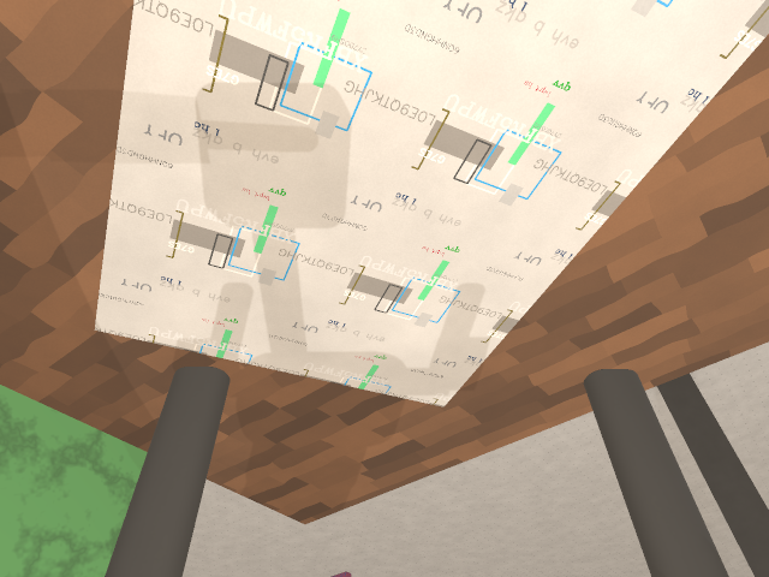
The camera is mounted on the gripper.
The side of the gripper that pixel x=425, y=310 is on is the right.
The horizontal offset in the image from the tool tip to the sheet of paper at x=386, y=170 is 0.004 metres to the left.
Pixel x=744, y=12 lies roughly 0.180 metres from the fingertips.
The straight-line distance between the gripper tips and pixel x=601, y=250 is 0.169 metres.
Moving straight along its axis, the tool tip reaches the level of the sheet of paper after 0.117 metres.
